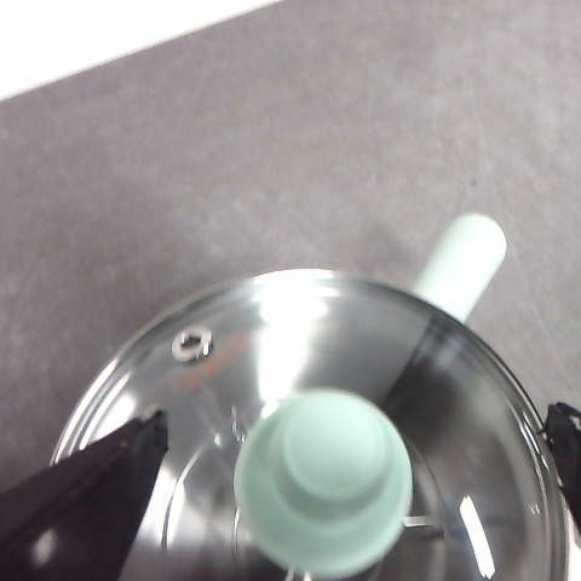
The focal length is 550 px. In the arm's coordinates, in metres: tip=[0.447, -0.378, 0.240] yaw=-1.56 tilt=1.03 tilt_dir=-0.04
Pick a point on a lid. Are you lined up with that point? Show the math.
Lid: at (314, 424)
Going straight down, the gripper lands at: (354, 459)
Offset right in the image ≈ -0.010 m
Offset up in the image ≈ 0.007 m
Image right, in the arm's axes = (cos(yaw), sin(yaw)) = (cos(-1.56), sin(-1.56)) = (0.011, -1.000)
Image up, in the arm's axes = (-sin(yaw), cos(yaw)) = (1.000, 0.011)
Move = offset right * image right + offset up * image up = -0.010 * (0.011, -1.000) + 0.007 * (1.000, 0.011) = (0.007, 0.010) m
Goal = tip + move = (0.447, -0.378) + (0.007, 0.010) = (0.454, -0.368) m
Distance to move = sqrt(0.007^2 + 0.010^2) = 0.012 m
Lined up (within 0.02 m)? 0.012 < 0.02, so yes
